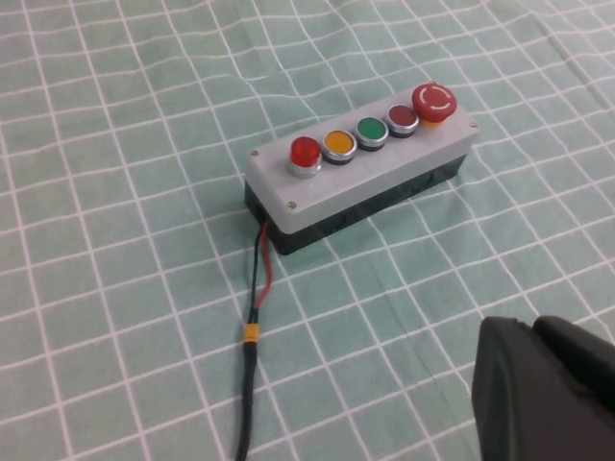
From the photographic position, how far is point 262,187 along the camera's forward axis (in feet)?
1.529

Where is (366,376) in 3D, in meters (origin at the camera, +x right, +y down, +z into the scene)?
(0.050, 0.106, 0.448)

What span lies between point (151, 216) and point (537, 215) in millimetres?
354

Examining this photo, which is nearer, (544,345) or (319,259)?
(544,345)

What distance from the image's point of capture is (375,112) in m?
0.508

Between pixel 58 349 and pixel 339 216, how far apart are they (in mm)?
243

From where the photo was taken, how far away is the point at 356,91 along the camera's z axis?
0.615m

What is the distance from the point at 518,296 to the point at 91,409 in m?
0.351

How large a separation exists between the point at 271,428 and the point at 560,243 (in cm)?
31.0

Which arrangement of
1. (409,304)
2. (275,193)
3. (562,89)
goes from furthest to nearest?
1. (562,89)
2. (409,304)
3. (275,193)

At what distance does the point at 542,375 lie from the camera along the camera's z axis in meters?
0.091

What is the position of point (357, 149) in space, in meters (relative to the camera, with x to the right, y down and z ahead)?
(0.047, -0.074, 0.485)

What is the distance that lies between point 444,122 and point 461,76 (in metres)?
0.162

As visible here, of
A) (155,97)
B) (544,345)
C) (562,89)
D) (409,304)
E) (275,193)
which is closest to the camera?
(544,345)

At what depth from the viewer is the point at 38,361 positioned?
0.433 metres

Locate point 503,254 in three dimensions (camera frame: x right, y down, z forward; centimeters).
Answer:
(18.0, 1.4, 52.1)

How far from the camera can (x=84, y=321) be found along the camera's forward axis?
1.484ft

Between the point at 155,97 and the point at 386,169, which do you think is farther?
the point at 155,97

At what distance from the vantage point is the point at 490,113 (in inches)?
24.28

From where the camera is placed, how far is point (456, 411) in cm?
44.1

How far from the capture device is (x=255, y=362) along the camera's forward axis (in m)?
0.440

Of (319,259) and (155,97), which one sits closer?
(319,259)

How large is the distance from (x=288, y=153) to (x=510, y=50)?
353 millimetres
